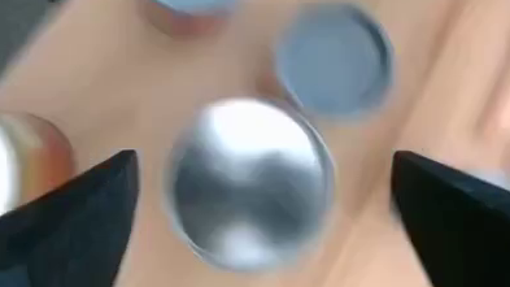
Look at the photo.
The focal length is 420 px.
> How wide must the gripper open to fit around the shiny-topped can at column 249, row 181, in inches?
2.6 in
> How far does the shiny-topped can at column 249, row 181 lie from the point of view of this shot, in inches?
6.7 in
